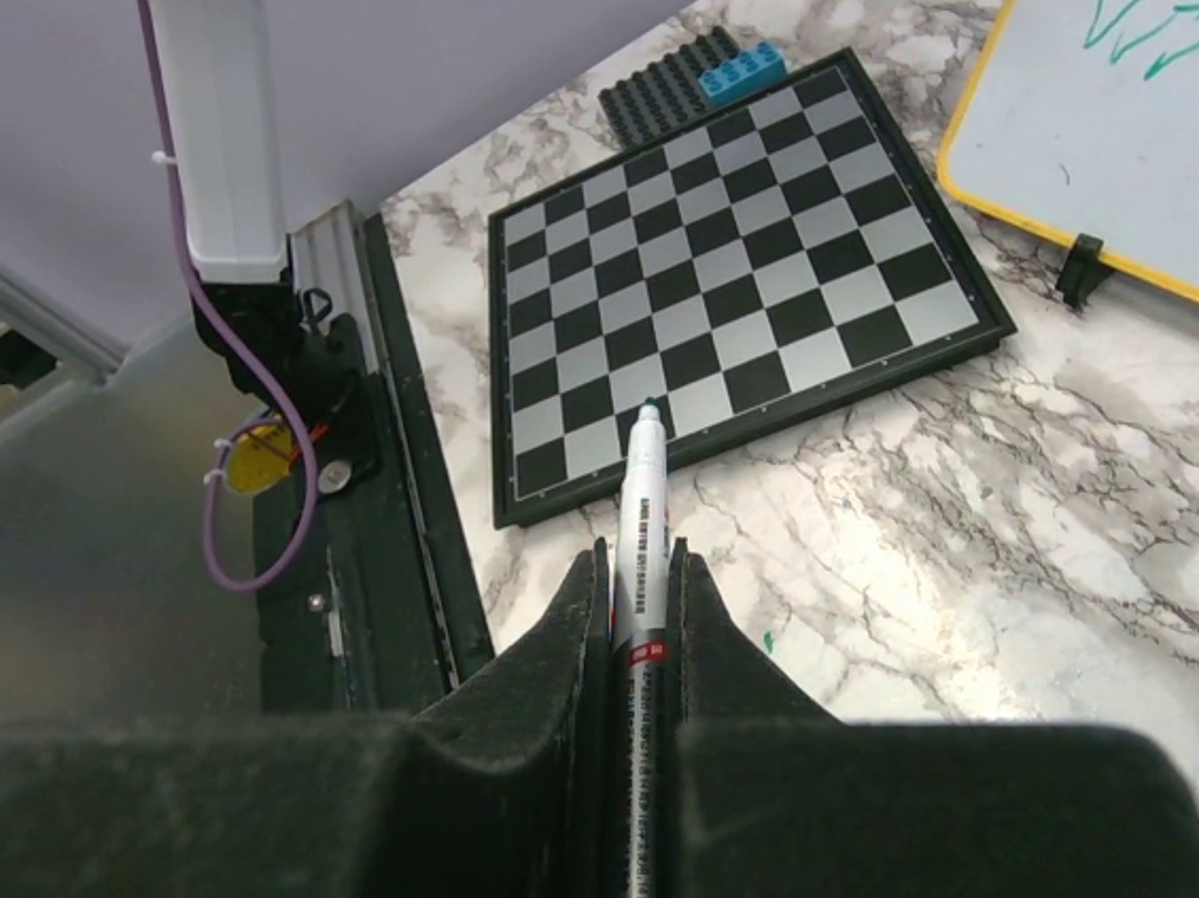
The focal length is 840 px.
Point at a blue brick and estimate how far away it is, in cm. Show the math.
Position in the image: (756, 66)
Edge pixels: (707, 93), (779, 57)
Size in the image = sqrt((779 - 707)^2 + (93 - 57)^2) = 80 px
True size ≈ 6.2 cm
Distance = focal length * true size / size in the image = 840 * 6.2 / 80 = 65.1 cm
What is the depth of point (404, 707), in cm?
48.3
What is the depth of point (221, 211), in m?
0.508
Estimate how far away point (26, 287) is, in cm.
78.4
